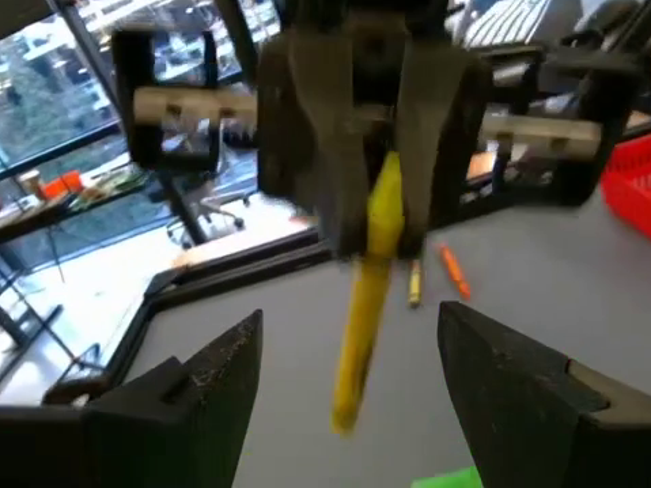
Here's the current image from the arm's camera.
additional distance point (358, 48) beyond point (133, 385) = 8.9cm
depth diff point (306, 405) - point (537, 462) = 30.9cm
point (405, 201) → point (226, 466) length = 6.7cm
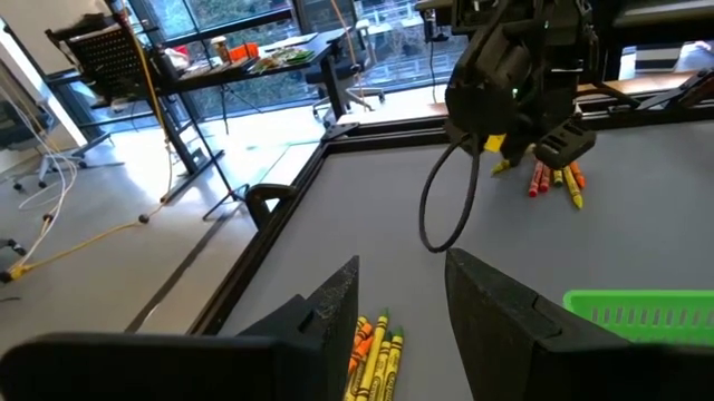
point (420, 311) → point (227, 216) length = 209.7cm
